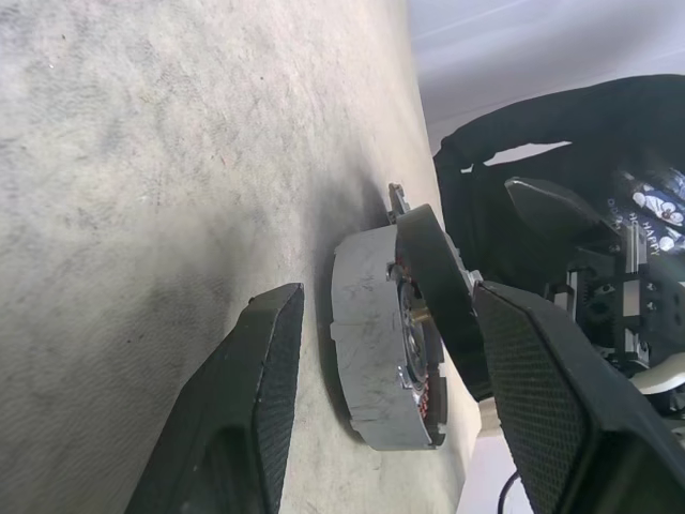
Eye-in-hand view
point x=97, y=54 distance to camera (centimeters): 8.0
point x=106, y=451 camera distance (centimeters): 6.7
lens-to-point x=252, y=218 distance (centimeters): 11.9
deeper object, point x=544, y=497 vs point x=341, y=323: point x=341, y=323
